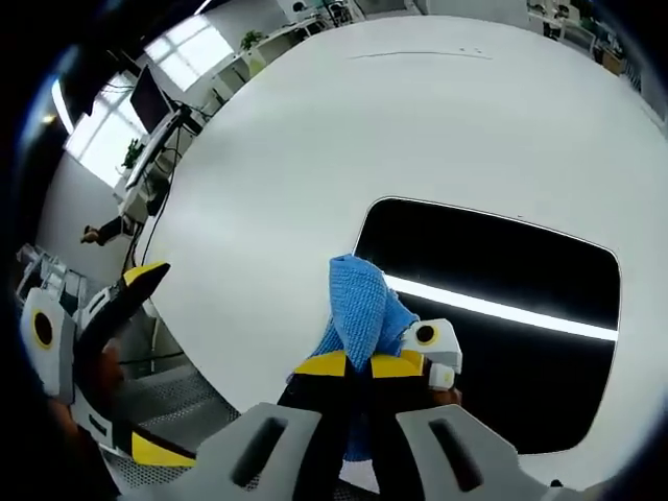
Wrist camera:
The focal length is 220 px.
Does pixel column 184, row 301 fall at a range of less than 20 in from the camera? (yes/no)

Yes

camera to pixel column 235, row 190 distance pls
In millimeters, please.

254 mm

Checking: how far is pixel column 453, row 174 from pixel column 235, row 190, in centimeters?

25.3 cm

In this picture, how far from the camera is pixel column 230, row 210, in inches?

9.6 in

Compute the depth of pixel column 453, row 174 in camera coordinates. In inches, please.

6.1 in

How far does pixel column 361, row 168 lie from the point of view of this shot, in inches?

7.5 in

